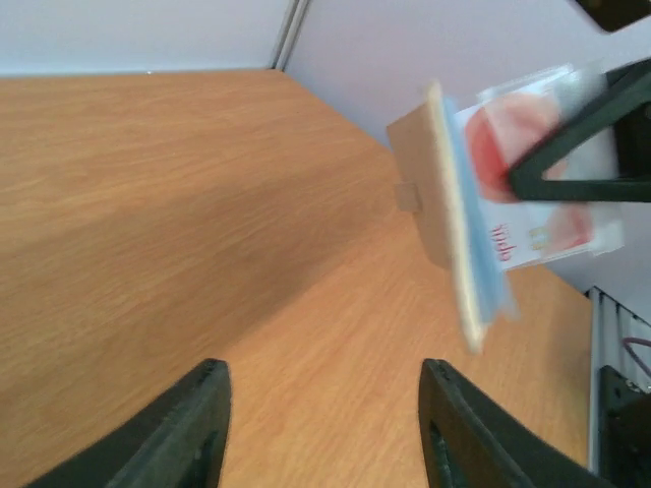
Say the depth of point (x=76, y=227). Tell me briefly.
The picture puts point (x=76, y=227) at a depth of 33 cm.

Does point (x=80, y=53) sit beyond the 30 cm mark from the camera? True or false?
true

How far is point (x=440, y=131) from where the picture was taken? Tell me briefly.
The camera sees point (x=440, y=131) at a depth of 13 cm.

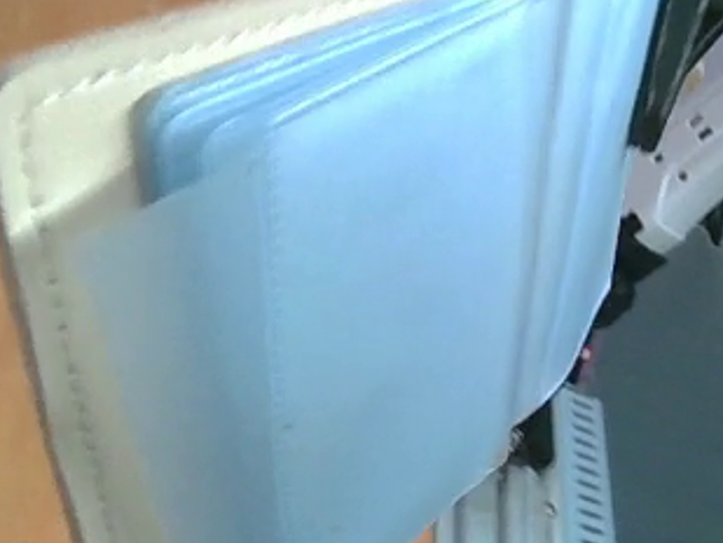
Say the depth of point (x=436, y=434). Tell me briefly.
The picture puts point (x=436, y=434) at a depth of 14 cm.

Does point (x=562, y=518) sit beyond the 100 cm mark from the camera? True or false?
false

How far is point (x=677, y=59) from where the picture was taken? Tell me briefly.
The camera sees point (x=677, y=59) at a depth of 17 cm.

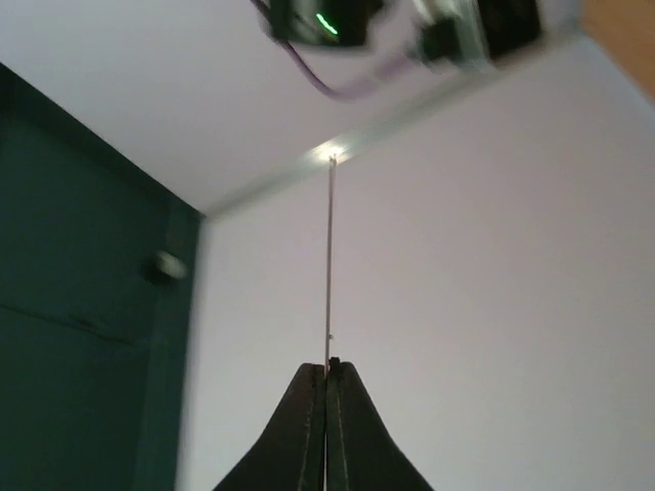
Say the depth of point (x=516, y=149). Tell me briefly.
The picture puts point (x=516, y=149) at a depth of 68 cm.

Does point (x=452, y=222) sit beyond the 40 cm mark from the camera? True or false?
true

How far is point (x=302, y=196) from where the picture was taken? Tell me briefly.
The camera sees point (x=302, y=196) at a depth of 91 cm.

